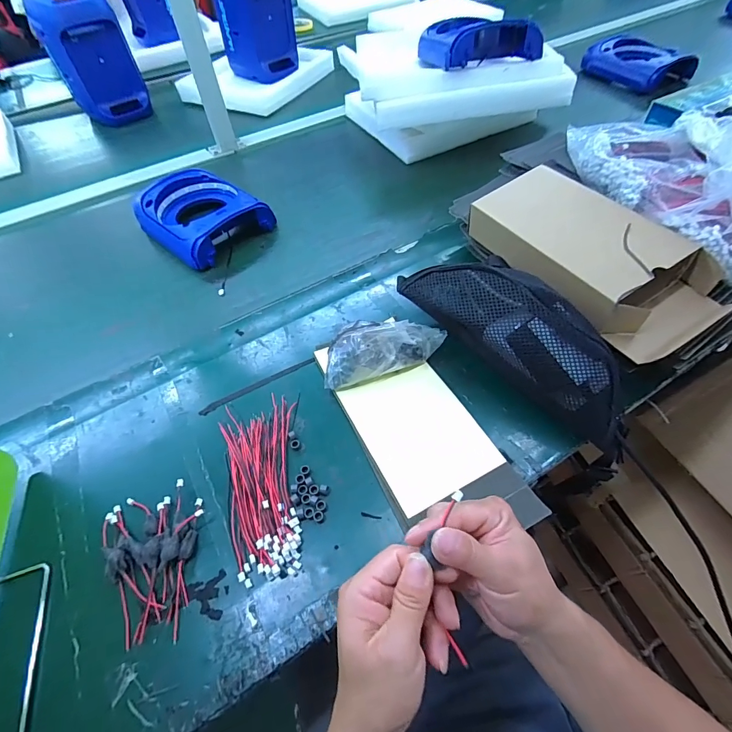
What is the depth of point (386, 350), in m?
0.44
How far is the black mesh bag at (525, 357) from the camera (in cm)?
45.0
